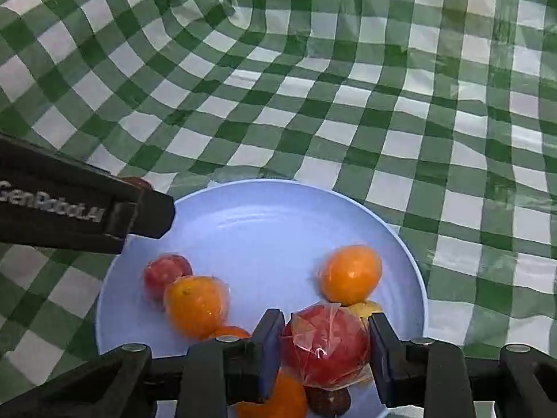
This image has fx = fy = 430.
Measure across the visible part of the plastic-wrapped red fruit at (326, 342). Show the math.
Real size: about 2.9 cm
Opposite edges: (326, 302), (326, 390)
Size in the image = 390 - 302 = 88 px
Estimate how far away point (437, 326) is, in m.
0.26
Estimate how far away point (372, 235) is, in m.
0.29
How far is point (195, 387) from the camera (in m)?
0.07
